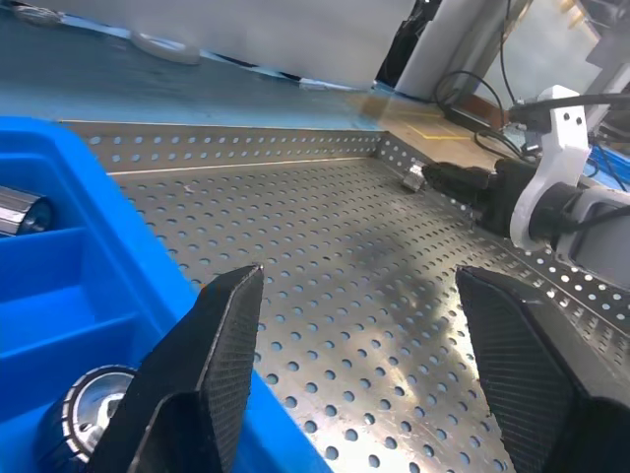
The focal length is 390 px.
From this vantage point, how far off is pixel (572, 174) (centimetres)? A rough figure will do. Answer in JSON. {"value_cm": 28}
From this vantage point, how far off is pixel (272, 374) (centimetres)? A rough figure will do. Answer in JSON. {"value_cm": 19}
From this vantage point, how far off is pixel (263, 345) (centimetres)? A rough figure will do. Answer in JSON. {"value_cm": 21}
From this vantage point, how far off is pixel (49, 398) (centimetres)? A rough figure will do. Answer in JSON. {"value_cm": 14}
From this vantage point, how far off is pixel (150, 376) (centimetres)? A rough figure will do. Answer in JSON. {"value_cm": 6}
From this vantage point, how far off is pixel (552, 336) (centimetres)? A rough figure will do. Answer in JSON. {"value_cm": 7}
